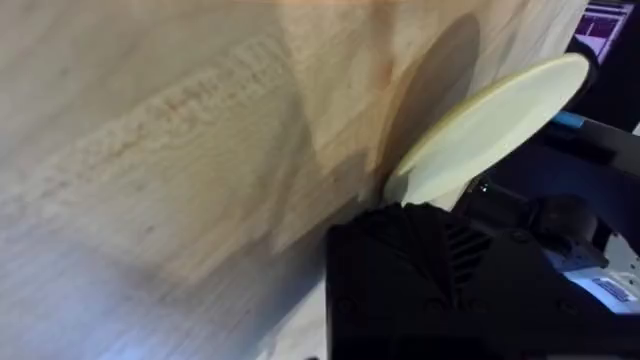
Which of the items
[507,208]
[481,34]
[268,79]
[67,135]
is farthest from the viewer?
[507,208]

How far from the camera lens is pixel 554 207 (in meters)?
0.439

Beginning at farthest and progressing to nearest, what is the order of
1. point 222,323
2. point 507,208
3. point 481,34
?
point 507,208 → point 481,34 → point 222,323

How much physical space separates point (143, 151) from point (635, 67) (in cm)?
224.5

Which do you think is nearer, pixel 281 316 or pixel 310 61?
pixel 310 61

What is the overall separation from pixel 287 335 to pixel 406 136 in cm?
11.1

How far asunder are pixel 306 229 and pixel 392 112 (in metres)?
0.061

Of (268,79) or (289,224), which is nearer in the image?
(268,79)

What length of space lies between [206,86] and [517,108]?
0.511ft

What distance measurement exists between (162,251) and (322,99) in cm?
5.8

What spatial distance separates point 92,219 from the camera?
0.064m

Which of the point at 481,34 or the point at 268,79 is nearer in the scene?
the point at 268,79

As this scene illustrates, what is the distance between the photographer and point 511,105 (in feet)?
0.553

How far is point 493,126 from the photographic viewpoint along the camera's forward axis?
17.9cm

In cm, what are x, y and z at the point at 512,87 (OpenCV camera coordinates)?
(8.1, -4.0, 15.1)

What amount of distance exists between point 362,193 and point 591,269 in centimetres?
38.6

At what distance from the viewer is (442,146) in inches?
6.85

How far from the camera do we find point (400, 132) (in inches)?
6.69

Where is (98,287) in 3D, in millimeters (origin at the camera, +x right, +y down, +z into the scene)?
(-43, 20, 71)

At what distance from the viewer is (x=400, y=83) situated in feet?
0.478

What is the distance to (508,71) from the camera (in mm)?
333

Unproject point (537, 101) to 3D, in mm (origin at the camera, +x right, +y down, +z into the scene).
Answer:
(106, -39, 175)

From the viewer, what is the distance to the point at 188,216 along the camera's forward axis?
0.271ft
